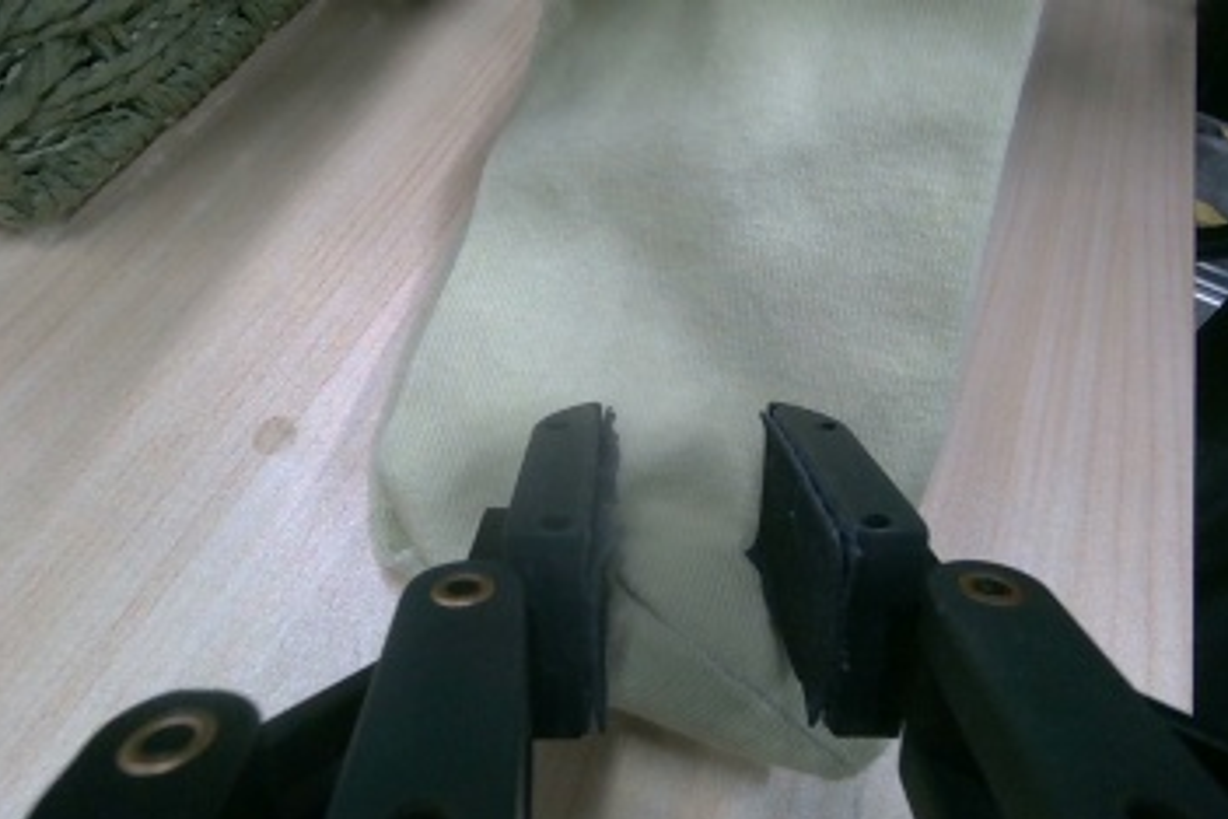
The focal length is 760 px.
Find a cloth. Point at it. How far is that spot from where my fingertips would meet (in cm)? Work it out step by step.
Where the fingertips would meet: pixel (677, 470), depth ≈ 11.4 cm
Cloth: pixel (722, 250), depth ≈ 13.0 cm
Forward = object depth − fingertip depth = 13.0 − 11.4 = 1.6 cm
Right of the fingertips ≈ 0.9 cm
Down from the fingertips ≈ -3.7 cm
Distance = √(forward² + right² + down²) = √(1.6² + 0.9² + (-3.7)²) = 4.1 cm
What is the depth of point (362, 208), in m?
0.137
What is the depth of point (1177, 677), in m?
0.124
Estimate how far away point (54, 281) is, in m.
0.120
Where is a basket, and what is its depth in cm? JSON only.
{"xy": [26, 89], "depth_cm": 10.9}
